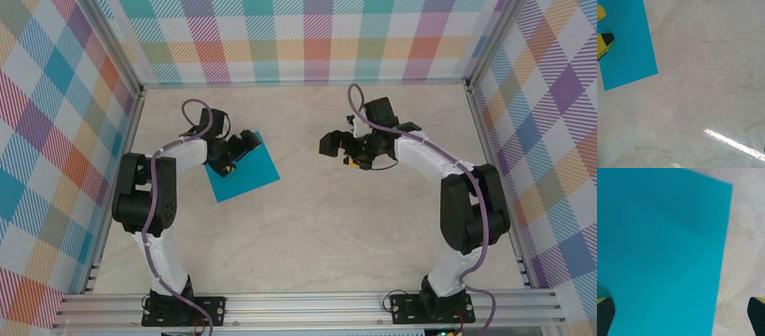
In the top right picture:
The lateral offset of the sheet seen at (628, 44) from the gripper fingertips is 9.1 centimetres left.
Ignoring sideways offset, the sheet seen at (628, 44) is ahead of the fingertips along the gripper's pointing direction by 24.0 centimetres.
